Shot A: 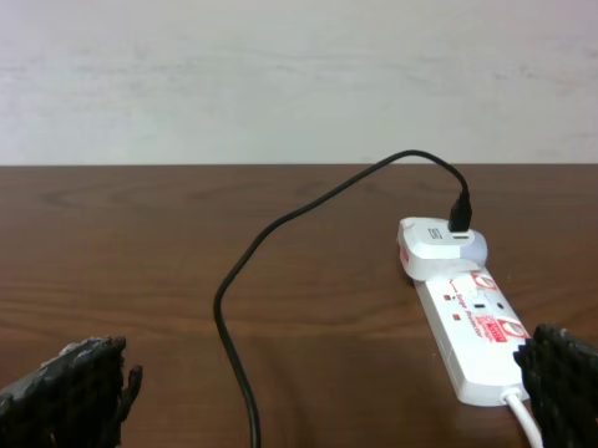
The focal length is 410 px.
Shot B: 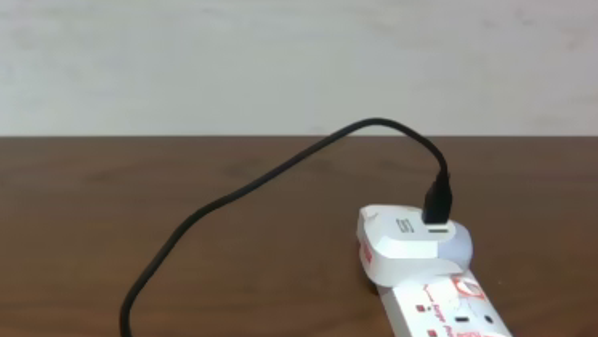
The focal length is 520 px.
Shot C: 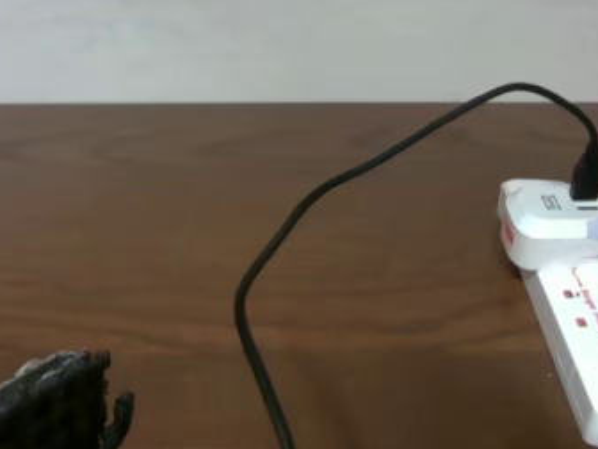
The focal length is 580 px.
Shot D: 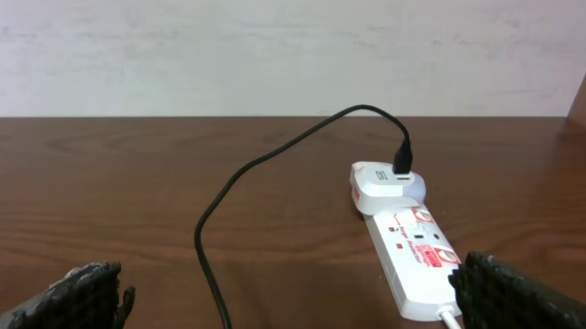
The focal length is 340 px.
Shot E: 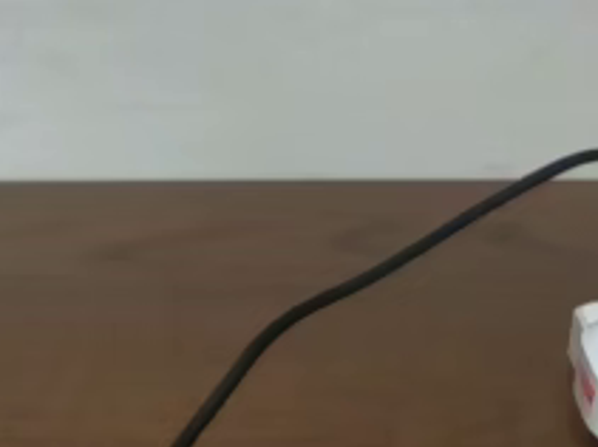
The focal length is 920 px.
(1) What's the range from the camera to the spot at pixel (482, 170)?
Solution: About 61.7 cm
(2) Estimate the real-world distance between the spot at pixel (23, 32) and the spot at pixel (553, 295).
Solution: About 36.2 cm
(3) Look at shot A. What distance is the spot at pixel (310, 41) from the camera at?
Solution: About 53.1 cm
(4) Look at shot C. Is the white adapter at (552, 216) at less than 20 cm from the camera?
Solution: No
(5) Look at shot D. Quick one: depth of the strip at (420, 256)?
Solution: About 30.1 cm
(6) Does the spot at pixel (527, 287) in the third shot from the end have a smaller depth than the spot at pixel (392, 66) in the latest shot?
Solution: Yes
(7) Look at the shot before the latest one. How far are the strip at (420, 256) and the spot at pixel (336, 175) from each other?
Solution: About 17.8 cm
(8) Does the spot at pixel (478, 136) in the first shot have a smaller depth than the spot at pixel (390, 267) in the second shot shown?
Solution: No
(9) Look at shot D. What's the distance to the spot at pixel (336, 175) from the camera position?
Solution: About 45.7 cm
